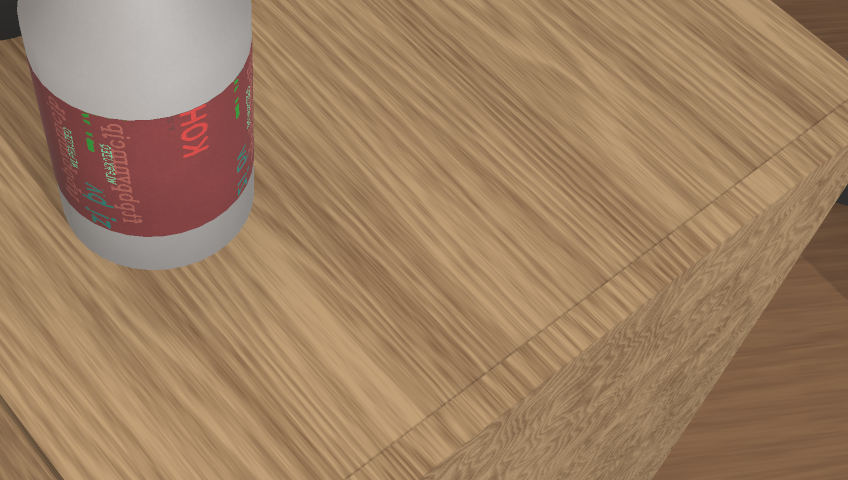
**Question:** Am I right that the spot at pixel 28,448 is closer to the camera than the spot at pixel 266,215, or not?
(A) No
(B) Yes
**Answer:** (A) No

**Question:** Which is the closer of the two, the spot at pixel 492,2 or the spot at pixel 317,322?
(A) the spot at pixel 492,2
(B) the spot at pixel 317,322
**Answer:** (B) the spot at pixel 317,322

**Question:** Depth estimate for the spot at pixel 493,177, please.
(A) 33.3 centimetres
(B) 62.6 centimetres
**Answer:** (A) 33.3 centimetres

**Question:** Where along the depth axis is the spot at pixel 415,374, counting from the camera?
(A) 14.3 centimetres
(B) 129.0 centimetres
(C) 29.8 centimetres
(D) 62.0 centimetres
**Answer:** (C) 29.8 centimetres

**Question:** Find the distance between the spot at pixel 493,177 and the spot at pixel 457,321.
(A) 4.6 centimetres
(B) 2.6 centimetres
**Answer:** (A) 4.6 centimetres

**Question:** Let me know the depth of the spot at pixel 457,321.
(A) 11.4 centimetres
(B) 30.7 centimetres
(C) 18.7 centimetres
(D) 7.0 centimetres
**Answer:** (B) 30.7 centimetres

